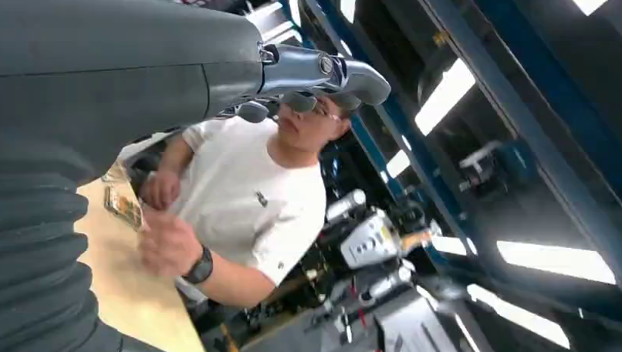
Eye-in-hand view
1. What's the spatial distance between pixel (228,188) and pixel (251,200)? Use centimeters. No need to be exact.
7
2. What's the spatial distance between pixel (277,220) and pixel (99,272)? Use centimeters. No need to be exact.
42
3. What's the depth of pixel (277,220) in this frame? Use centimeters. No need to be exact.
83
